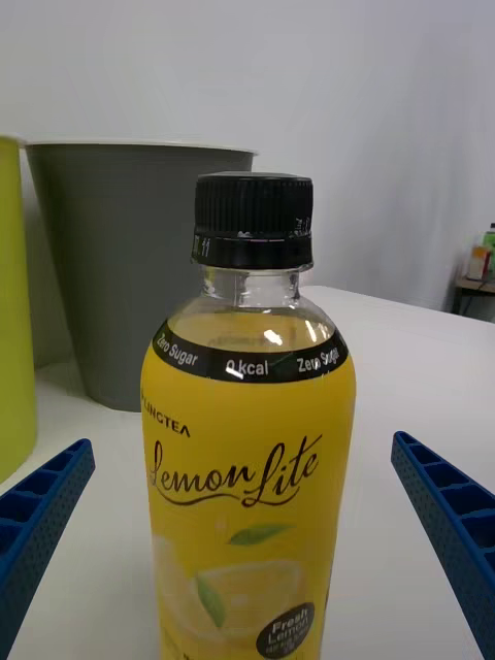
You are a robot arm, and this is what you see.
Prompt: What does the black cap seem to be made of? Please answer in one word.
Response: Plastic

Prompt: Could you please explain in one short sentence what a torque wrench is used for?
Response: A torque wrench is used to tighten bolts or nuts to a set torque.

Prompt: Taking depth into account, what's the distance between the surface at x=68, y=39 and the bottle near x=248, y=454? Tell me briefly.
Response: Around 473 millimeters.

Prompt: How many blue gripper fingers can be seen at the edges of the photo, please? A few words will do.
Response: Two blue fingers

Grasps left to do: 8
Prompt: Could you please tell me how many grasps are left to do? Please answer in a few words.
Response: 8 grasps

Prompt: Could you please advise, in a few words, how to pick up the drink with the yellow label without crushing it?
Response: Grip its sides gently and evenly.

